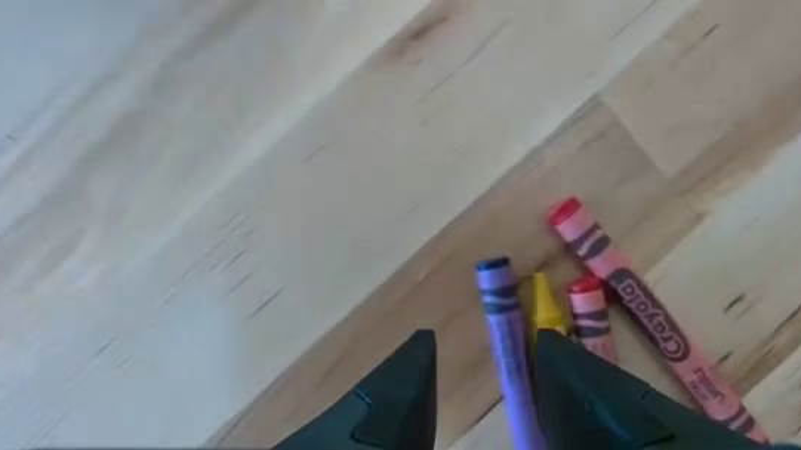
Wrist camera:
Should the pink crayon at (572, 221) go left or right if it is to be horizontally centred in this photo?
Options: left | right
Answer: left
From the purple crayon at (496, 279), in which camera directions and by how much does the pink crayon at (572, 221) lie? Left/right, up/down, forward/back please.
Answer: Right by 19 millimetres, up by 14 millimetres and forward by 1 millimetre
